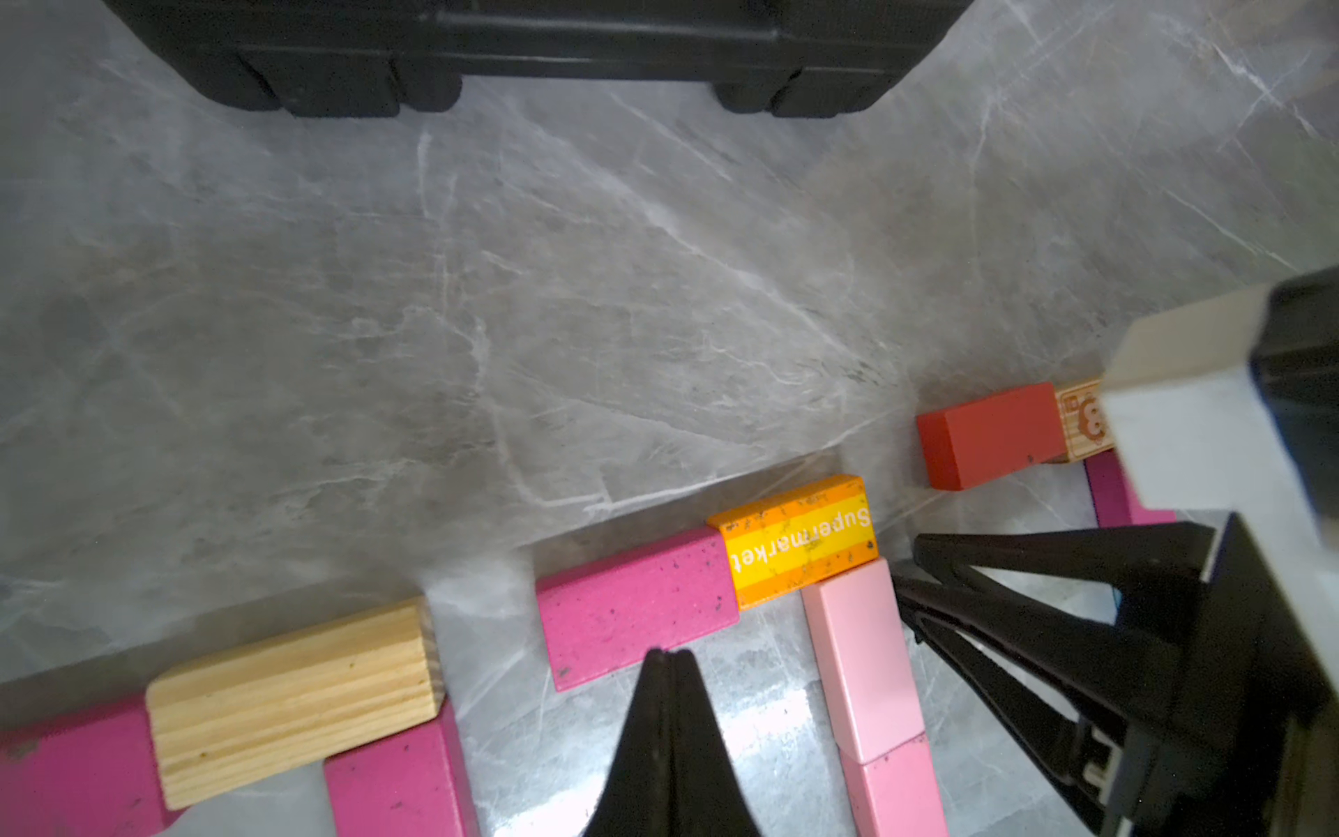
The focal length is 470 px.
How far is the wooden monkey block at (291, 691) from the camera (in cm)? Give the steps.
Real span ≈ 3.1 cm
Edge pixels: (273, 638), (316, 760)
Span in pixels = sqrt((316 - 273)^2 + (760 - 638)^2) = 129 px
Depth = focal length * real span / span in pixels = 470 * 3.1 / 129 = 11.3 cm
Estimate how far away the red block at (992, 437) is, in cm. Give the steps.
Real span ≈ 3.0 cm
Edge pixels: (981, 399), (1003, 475)
Span in pixels = sqrt((1003 - 981)^2 + (475 - 399)^2) = 79 px
Depth = focal length * real span / span in pixels = 470 * 3.0 / 79 = 17.8 cm
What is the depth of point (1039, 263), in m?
0.22
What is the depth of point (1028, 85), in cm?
23.0
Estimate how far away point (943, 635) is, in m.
0.17
